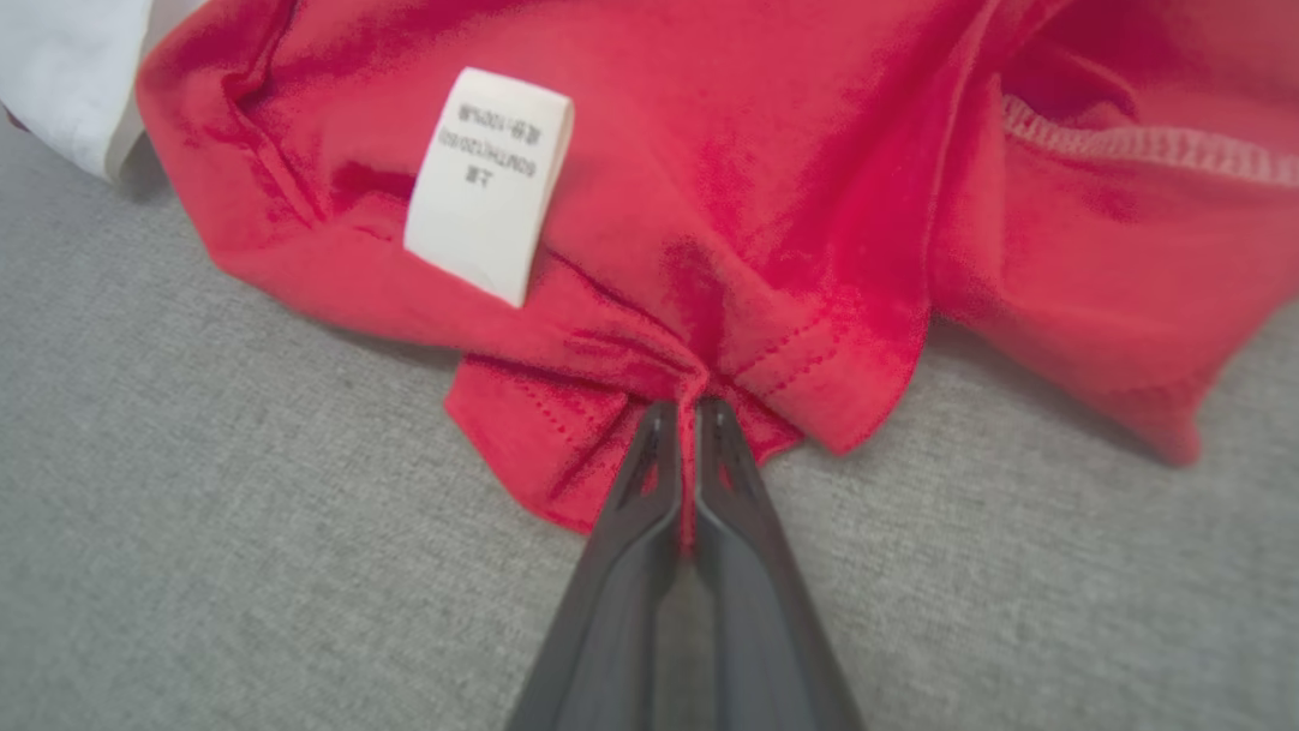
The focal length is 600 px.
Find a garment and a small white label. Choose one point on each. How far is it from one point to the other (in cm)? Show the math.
Garment: at (969, 105), depth ≈ 8.8 cm
Small white label: at (494, 156), depth ≈ 8.7 cm
Offset across the image ≈ 7.1 cm
Depth offset = 8.8 − 8.7 = 0.1 cm
Straight-line distance = √(offset across the image² + depth offset²) = √(7.1² + 0.1²) = 7.1 cm
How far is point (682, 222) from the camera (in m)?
0.09
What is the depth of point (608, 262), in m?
0.09
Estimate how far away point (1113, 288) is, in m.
0.09
